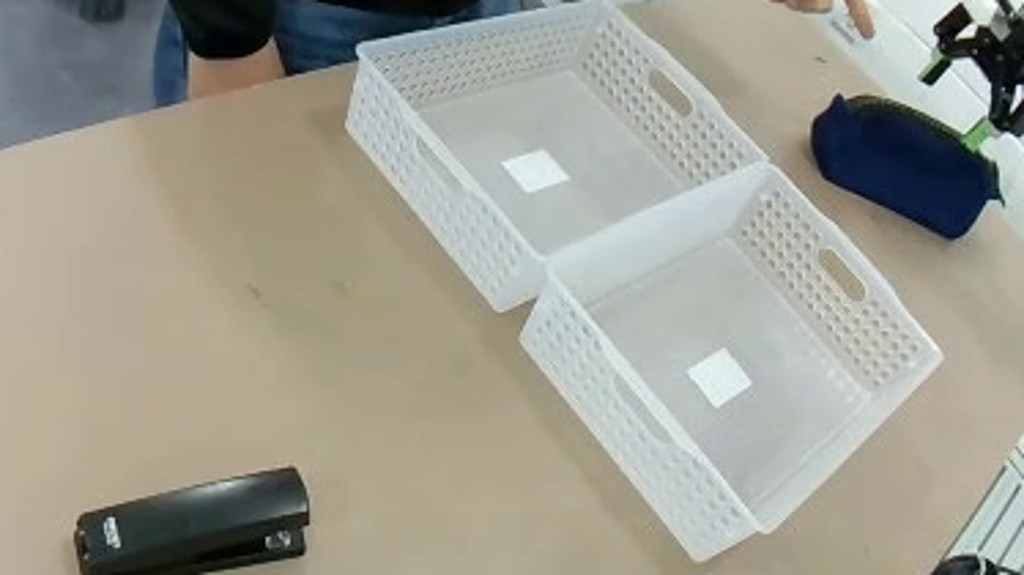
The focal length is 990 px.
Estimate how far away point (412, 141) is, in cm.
66.8
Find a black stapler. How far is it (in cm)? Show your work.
Pixel: (193, 529)
Edge pixels: (78, 554), (309, 508)
Apparent size = √((309 - 78)² + (554 - 508)²) = 236 px
Physical size ≈ 11.6 cm
Depth = focal length × physical size / apparent size = 990 × 11.6 / 236 = 48.7 cm
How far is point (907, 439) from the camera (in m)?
0.76
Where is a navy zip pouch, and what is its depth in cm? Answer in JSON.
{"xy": [904, 165], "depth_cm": 88.8}
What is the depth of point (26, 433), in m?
0.51
